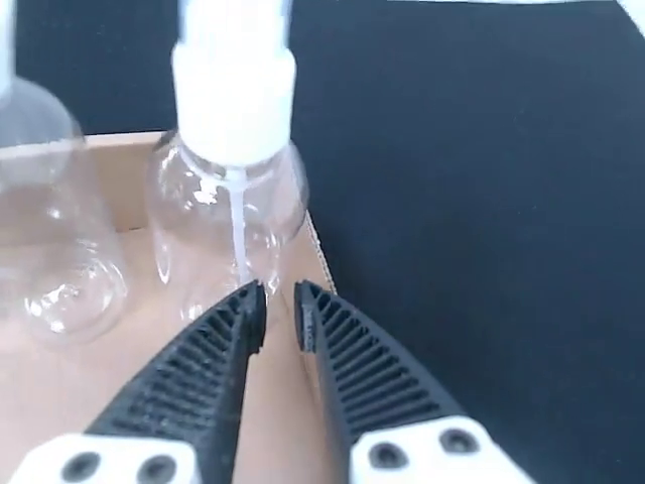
(1) The spot at pixel (190, 470) is how far from the camera?
1) 3.8 cm
2) 26.0 cm
3) 13.6 cm
4) 7.2 cm
Solution: 4) 7.2 cm
(2) Relative to the camera, is the spot at pixel (568, 360) farther off than the spot at pixel (304, 419)?
1) No
2) Yes
Solution: 2) Yes
(3) How distant is the spot at pixel (176, 407) from the spot at pixel (420, 80)?
1) 25.1 cm
2) 7.3 cm
3) 13.5 cm
4) 46.6 cm
Solution: 1) 25.1 cm
(4) What's the z-distance of the spot at pixel (420, 80) from the camera?
1) 2.8 cm
2) 6.1 cm
3) 13.1 cm
4) 28.2 cm
Solution: 4) 28.2 cm
(5) The spot at pixel (369, 188): more than 10 cm from the lens or not?
1) Yes
2) No
Solution: 1) Yes
(6) Depth to the spot at pixel (176, 407), please.
1) 5.5 cm
2) 8.6 cm
Solution: 2) 8.6 cm
(7) Could you estimate how far the spot at pixel (605, 331) is from the camera?
1) 2.4 cm
2) 5.0 cm
3) 21.5 cm
4) 10.4 cm
Solution: 3) 21.5 cm
